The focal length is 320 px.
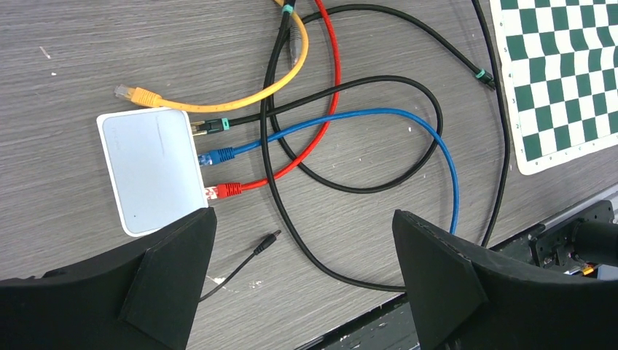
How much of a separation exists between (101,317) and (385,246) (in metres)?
0.339

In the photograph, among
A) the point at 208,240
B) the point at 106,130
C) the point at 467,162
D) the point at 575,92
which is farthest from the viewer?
the point at 575,92

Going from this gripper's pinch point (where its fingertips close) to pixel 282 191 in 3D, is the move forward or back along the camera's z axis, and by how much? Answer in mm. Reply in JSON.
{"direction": "forward", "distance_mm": 179}

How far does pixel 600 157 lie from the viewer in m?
0.534

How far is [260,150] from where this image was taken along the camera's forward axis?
0.320 metres

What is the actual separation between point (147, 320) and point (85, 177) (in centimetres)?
23.4

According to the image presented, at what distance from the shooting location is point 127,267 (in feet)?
0.260

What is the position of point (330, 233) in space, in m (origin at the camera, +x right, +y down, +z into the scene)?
(0.024, 0.064, 0.348)

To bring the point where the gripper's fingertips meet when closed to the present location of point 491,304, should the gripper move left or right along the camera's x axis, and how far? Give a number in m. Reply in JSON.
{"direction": "right", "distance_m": 0.044}

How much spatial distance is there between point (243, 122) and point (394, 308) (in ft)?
0.915

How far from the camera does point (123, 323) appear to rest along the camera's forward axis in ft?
0.247

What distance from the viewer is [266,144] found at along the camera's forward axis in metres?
0.308

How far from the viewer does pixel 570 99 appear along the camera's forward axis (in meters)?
0.503

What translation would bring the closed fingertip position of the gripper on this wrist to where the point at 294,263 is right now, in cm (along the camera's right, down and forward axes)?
(-1.2, 7.5, 18.4)

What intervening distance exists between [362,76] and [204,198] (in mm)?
223

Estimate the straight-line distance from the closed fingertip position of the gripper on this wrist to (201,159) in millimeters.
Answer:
170

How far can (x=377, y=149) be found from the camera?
37.1cm

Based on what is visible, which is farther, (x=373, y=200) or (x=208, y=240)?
(x=373, y=200)

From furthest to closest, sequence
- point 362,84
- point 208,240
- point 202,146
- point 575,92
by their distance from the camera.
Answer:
point 575,92, point 362,84, point 202,146, point 208,240

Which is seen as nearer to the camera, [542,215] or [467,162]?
[467,162]

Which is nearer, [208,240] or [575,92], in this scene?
[208,240]

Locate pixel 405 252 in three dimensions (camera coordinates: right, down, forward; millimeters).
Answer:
(40, 32, 131)

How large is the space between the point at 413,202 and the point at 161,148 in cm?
28.8

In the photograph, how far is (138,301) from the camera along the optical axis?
0.082 m

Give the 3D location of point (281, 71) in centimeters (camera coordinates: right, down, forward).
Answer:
(-2.9, -10.9, 32.9)

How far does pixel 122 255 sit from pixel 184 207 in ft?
0.637

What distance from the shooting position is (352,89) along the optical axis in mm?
360
